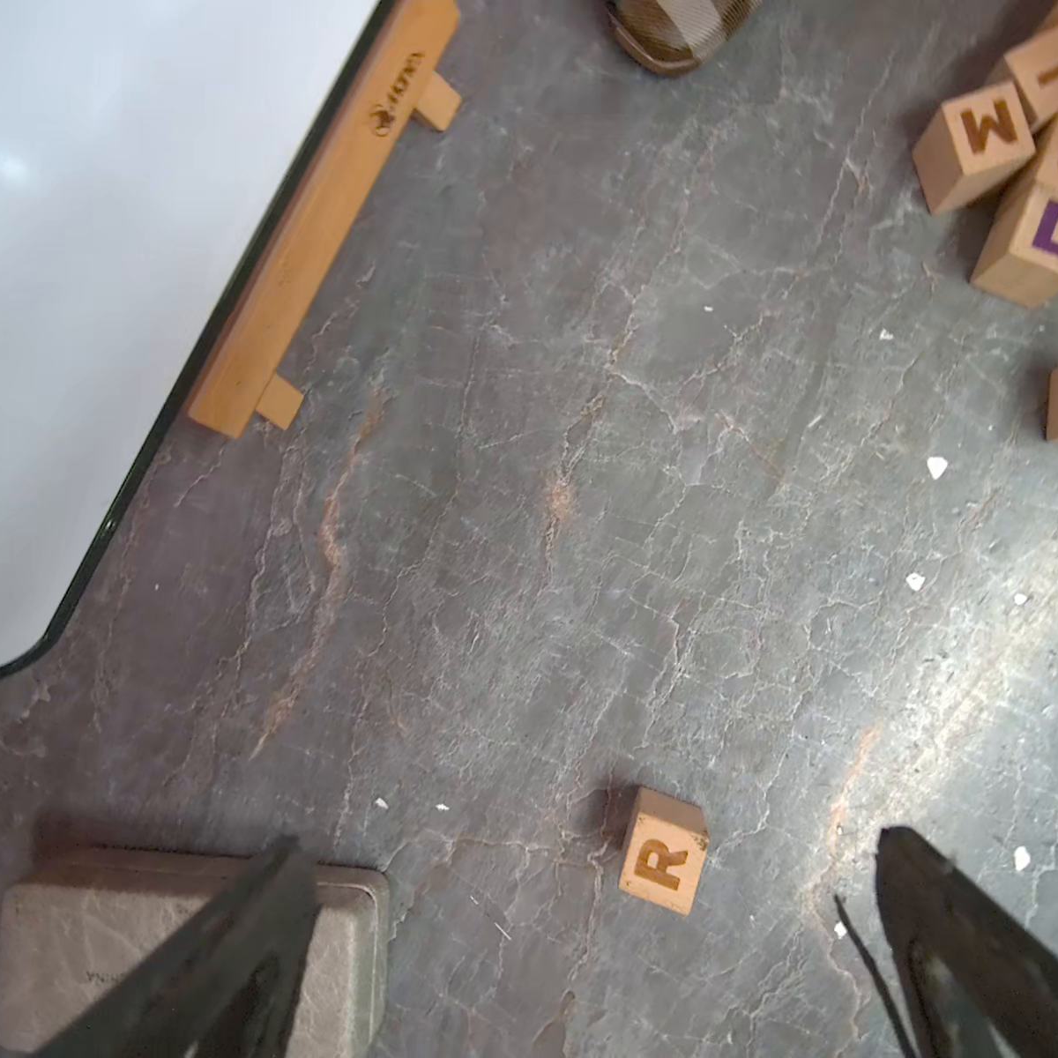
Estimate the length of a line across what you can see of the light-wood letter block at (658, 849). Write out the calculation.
Real size ≈ 3.2 cm
Endpoints: (626, 840), (703, 862)
Size in the image = √((703 − 626)² + (862 − 840)²) = 80 px
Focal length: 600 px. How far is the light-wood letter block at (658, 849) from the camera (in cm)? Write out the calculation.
Distance from the camera = focal length × real size ÷ size in the image = 600 × 3.2 ÷ 80 = 24.0 cm
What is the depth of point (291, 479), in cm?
29.4
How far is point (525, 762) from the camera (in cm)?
27.5
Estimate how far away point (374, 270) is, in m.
0.30
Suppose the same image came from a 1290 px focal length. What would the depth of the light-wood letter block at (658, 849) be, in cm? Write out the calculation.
Distance from the camera = focal length × real size ÷ size in the image = 1290 × 3.2 ÷ 80 = 51.6 cm
